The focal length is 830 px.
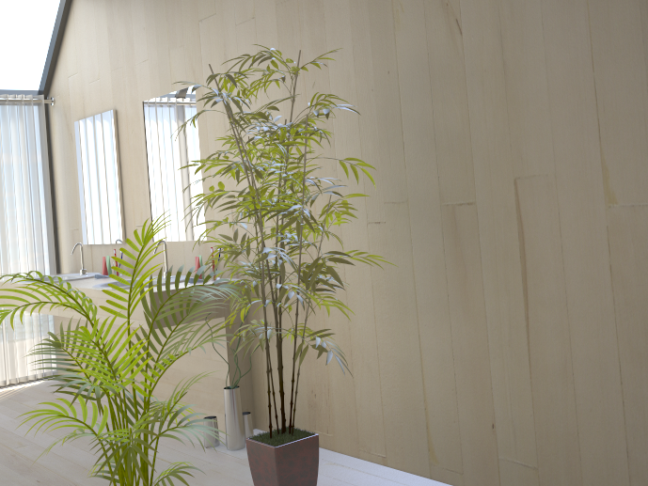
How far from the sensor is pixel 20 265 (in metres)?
6.13

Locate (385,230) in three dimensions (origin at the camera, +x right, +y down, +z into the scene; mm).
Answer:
(256, -52, 3469)

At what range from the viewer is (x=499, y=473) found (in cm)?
310

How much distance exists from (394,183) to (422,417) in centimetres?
95

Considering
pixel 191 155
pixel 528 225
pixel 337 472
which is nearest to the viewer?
pixel 528 225

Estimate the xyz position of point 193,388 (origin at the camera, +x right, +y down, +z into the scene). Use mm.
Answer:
(-705, 784, 4627)

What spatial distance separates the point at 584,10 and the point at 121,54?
3468 millimetres

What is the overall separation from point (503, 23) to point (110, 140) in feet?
10.9

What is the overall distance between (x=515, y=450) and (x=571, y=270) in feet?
2.37

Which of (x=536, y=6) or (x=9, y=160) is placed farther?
(x=9, y=160)

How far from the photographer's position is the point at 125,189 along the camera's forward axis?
5416mm

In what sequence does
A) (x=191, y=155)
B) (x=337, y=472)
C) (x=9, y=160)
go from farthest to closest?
1. (x=9, y=160)
2. (x=191, y=155)
3. (x=337, y=472)

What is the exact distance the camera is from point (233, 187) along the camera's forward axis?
438 centimetres

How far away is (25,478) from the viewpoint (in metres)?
3.93

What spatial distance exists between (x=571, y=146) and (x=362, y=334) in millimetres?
1355

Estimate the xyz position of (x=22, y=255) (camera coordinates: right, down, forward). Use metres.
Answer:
(-2.18, 0.08, 6.18)

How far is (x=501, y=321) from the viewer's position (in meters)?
3.01

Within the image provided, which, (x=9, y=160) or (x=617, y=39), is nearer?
(x=617, y=39)

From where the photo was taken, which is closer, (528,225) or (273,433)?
(528,225)

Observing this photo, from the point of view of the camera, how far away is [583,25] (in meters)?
2.61

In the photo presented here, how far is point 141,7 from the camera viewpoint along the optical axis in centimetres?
504

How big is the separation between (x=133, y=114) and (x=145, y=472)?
296 cm

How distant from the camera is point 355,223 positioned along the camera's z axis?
3.61 m
